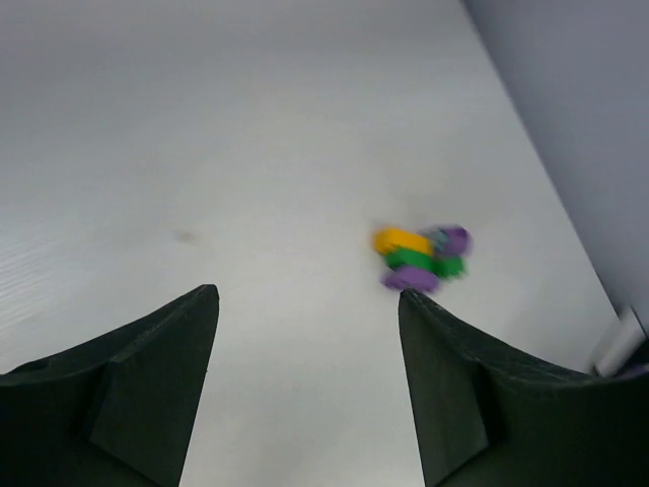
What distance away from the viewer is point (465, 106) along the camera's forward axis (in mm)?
620

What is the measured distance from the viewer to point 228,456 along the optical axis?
33.6cm

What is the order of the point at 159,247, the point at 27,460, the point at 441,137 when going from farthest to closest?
the point at 441,137 > the point at 159,247 > the point at 27,460

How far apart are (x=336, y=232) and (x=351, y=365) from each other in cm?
14.3

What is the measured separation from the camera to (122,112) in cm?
35.5

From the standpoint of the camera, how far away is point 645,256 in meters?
0.679

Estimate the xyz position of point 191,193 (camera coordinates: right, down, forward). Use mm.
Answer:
(-121, -53, 370)

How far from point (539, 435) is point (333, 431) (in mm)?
367

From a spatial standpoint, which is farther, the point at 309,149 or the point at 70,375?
the point at 309,149

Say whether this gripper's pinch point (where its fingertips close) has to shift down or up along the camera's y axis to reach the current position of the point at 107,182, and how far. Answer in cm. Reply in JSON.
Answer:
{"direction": "up", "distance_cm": 7.5}

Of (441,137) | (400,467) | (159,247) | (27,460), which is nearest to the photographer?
(27,460)

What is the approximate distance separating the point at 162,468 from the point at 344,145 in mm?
423

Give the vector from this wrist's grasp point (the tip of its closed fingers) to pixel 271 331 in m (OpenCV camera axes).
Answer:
(-0.042, 0.061, 0.230)

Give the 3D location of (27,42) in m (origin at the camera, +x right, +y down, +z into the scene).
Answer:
(-0.245, -0.174, 0.329)

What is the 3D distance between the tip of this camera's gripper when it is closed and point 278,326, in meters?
0.244

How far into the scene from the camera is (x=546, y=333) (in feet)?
1.939

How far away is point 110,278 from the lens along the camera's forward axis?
320mm

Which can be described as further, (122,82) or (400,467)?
(400,467)

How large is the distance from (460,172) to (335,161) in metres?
0.218

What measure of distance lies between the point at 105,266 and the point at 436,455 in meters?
0.304

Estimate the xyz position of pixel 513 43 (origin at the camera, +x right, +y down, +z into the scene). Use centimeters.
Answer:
(34.3, -36.7, 69.5)

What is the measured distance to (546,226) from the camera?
25.80 inches

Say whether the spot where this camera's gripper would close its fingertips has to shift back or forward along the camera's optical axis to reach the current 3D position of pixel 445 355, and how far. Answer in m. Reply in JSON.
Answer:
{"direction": "back", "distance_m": 0.058}

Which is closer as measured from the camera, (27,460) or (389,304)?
(27,460)

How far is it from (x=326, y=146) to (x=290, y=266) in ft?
0.501

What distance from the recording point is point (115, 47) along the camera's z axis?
0.364m

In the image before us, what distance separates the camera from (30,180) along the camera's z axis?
0.308m
